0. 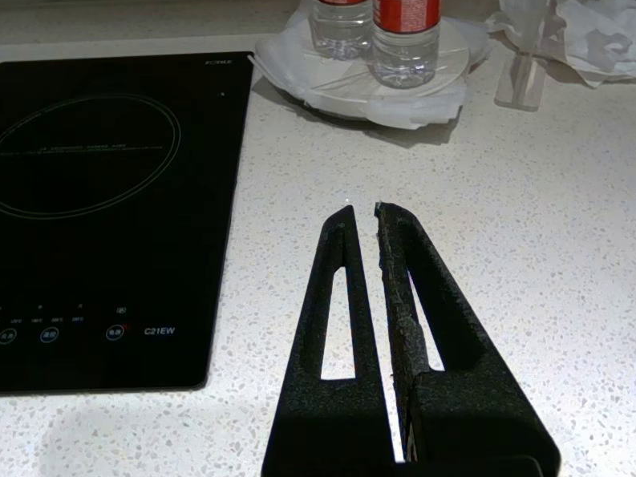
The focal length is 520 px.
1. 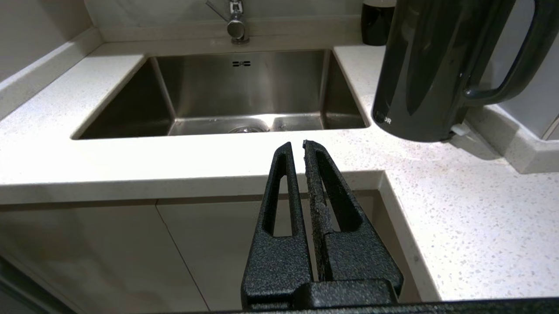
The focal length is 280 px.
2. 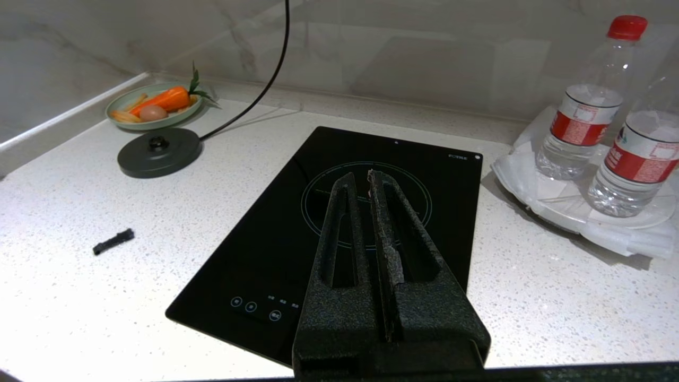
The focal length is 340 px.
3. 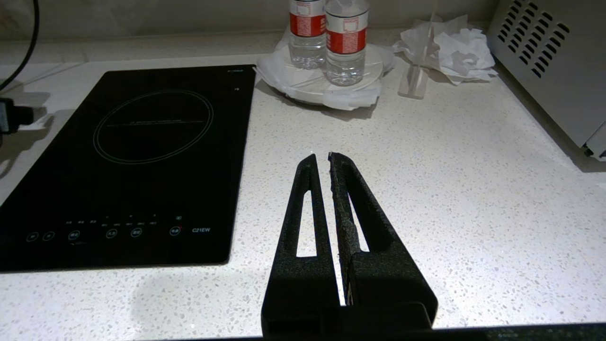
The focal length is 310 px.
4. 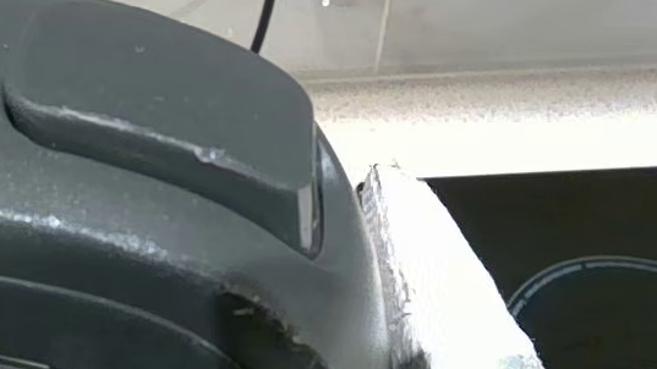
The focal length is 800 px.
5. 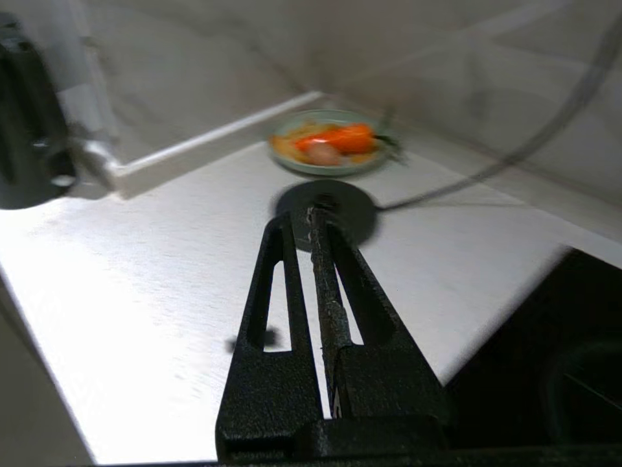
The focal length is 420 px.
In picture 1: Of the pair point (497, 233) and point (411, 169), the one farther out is point (411, 169).
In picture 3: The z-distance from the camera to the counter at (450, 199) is 391 mm.
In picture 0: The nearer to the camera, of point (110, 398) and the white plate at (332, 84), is point (110, 398).
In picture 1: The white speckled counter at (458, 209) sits 327 mm from the camera.
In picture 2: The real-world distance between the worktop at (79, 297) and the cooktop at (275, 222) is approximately 248 mm.
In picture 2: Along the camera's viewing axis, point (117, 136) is 679 mm out.
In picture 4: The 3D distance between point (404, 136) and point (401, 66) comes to 57 mm.
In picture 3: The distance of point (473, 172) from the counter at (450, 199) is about 65 mm.
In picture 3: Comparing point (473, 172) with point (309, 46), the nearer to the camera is point (473, 172).
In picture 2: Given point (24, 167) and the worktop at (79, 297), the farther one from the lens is point (24, 167).
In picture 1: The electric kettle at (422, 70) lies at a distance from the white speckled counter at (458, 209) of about 182 mm.
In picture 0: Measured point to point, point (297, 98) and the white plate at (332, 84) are 37 mm apart.
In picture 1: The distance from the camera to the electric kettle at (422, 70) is 367 mm.
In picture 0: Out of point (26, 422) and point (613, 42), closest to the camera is point (26, 422).
